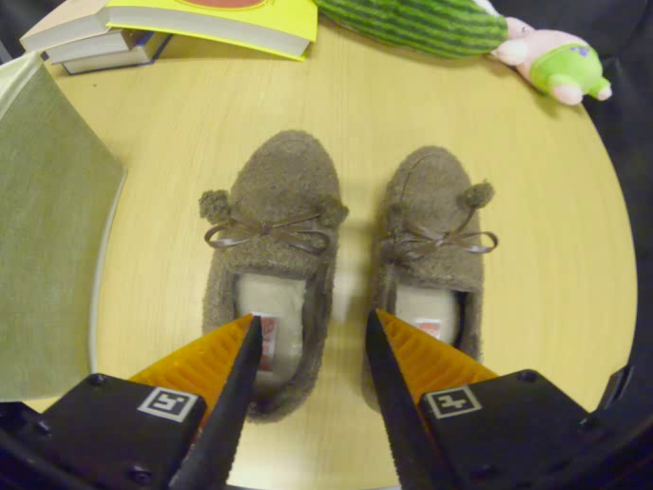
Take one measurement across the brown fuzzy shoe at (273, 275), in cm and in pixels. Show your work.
Actual size: about 7.3 cm
Opposite edges: (209, 278), (333, 274)
Size in pixels = sqrt((333 - 209)^2 + (278 - 274)^2) = 124 px
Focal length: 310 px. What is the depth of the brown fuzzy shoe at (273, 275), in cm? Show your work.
Distance = focal length * actual size / size in pixels = 310 * 7.3 / 124 = 18.2 cm
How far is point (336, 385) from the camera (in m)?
0.21
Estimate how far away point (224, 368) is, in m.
0.10
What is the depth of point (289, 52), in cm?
35.2
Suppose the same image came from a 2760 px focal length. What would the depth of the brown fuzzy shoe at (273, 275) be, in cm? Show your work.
Distance = focal length * actual size / size in pixels = 2760 * 7.3 / 124 = 162.5 cm
